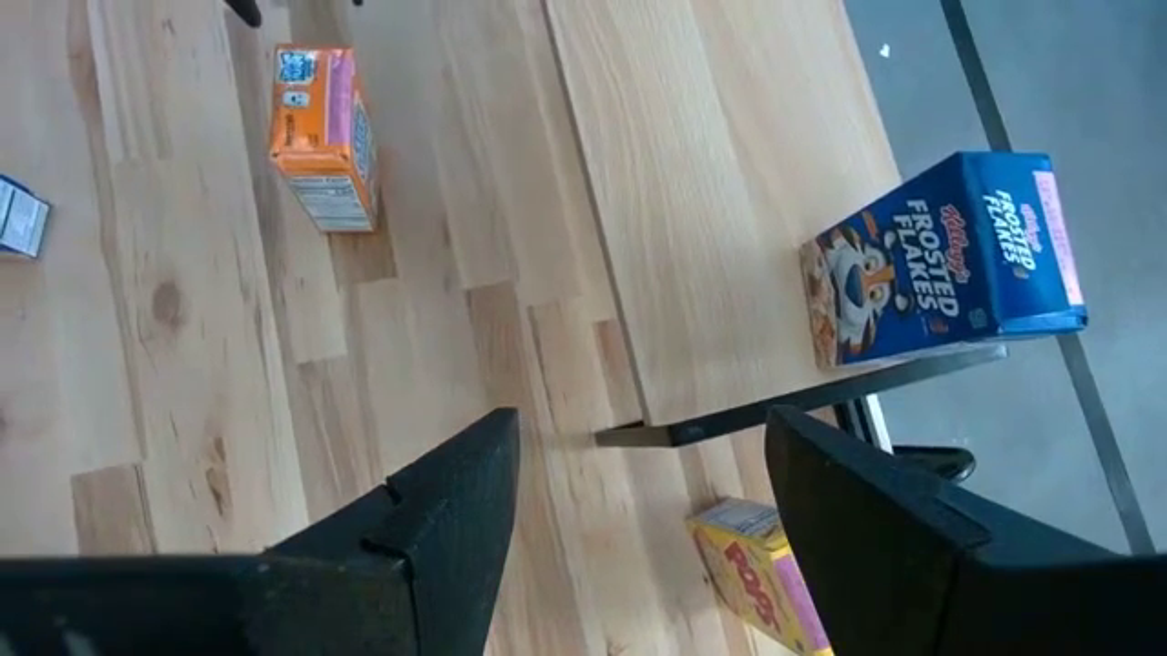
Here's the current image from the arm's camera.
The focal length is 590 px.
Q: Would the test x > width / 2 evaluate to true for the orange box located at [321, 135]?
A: no
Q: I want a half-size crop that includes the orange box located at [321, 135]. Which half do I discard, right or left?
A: right
